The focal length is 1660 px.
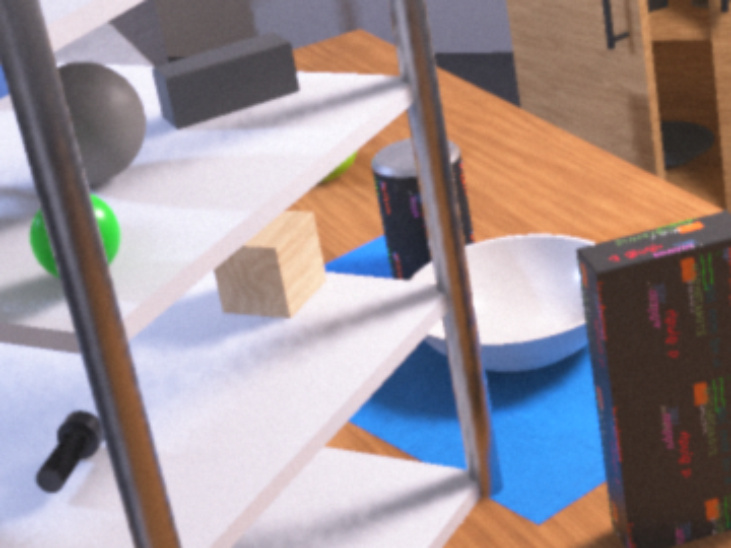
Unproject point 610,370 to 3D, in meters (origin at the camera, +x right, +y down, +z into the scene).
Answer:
(0.141, 0.056, 0.960)

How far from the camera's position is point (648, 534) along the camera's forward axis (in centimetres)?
101.4

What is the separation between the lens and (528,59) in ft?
7.80

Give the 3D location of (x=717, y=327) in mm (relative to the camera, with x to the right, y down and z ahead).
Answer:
(205, 32, 964)

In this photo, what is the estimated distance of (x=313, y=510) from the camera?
1104 mm

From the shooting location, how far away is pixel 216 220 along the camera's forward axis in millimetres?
845

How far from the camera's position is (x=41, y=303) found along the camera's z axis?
793 mm

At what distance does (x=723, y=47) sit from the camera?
2.27 m

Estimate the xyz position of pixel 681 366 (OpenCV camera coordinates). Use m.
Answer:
(0.185, 0.054, 0.969)

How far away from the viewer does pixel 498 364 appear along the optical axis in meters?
1.20

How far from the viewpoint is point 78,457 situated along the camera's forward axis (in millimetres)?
916

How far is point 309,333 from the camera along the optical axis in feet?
3.35
